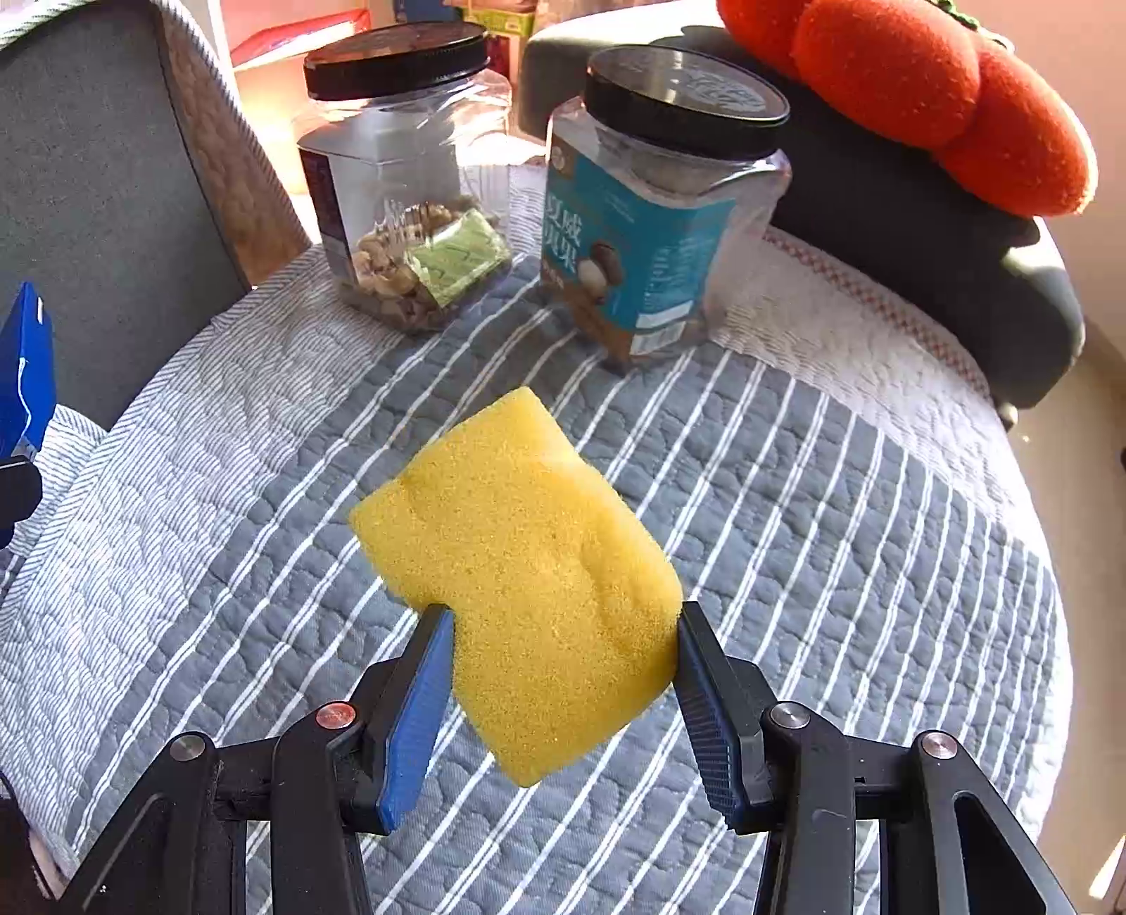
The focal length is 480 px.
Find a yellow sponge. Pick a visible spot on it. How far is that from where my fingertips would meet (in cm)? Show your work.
Where the fingertips would meet: pixel (559, 611), depth: about 12.9 cm
Yellow sponge: pixel (498, 526), depth: about 11.8 cm
Ahead = object depth - fingertip depth = 11.8 - 12.9 = -1.1 cm
Right of the fingertips: about -1.5 cm
Down from the fingertips: about -2.5 cm
Total distance = sqrt(ahead^2 + right^2 + down^2) = sqrt((-1.1)^2 + (-1.5)^2 + (-2.5)^2) = 3.1 cm
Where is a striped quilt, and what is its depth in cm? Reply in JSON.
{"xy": [197, 583], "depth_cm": 19.2}
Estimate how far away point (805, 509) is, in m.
0.242
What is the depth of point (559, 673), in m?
0.108
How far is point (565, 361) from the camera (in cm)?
27.0
